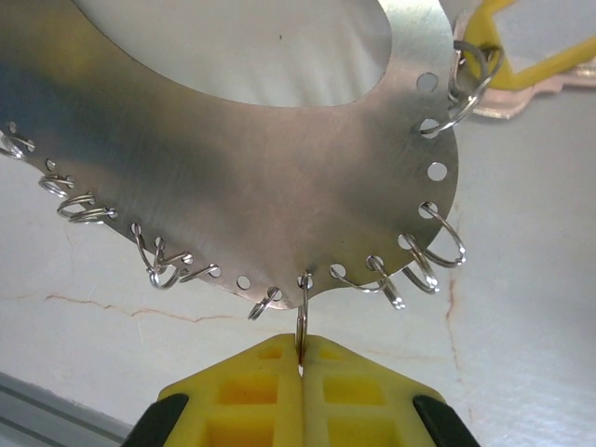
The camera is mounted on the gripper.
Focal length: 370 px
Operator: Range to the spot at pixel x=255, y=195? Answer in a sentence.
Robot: From the viewpoint of this photo, the spot at pixel x=255, y=195 is 10.5 cm away.
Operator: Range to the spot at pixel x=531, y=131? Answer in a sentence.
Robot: From the viewpoint of this photo, the spot at pixel x=531, y=131 is 8.8 cm away.
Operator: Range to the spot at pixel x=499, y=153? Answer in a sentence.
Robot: From the viewpoint of this photo, the spot at pixel x=499, y=153 is 9.2 cm away.
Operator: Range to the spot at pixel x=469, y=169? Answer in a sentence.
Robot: From the viewpoint of this photo, the spot at pixel x=469, y=169 is 9.5 cm away.
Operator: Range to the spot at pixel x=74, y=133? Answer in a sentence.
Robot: From the viewpoint of this photo, the spot at pixel x=74, y=133 is 11.6 cm away.
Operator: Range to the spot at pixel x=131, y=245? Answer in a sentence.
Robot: From the viewpoint of this photo, the spot at pixel x=131, y=245 is 14.0 cm away.
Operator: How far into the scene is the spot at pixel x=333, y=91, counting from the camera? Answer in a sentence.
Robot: Measured from the camera, the spot at pixel x=333, y=91 is 9.9 cm away.
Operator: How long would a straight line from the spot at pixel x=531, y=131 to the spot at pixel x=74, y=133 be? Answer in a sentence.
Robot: Measured point to point, the spot at pixel x=531, y=131 and the spot at pixel x=74, y=133 are 13.1 cm apart.
